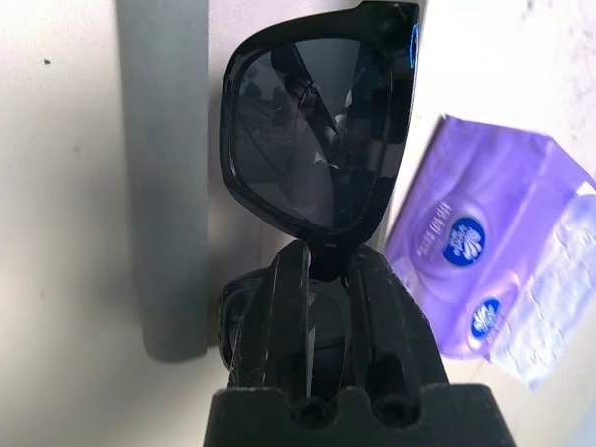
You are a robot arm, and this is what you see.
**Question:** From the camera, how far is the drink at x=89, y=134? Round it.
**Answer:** Not visible.

**Question:** How far from the camera would you say pixel x=468, y=246 is? Round it.
**Answer:** 0.20 m.

**Question:** Is the sunglasses at x=316, y=134 nearer than 0.06 m to the camera or not? (yes/no)
**Answer:** No.

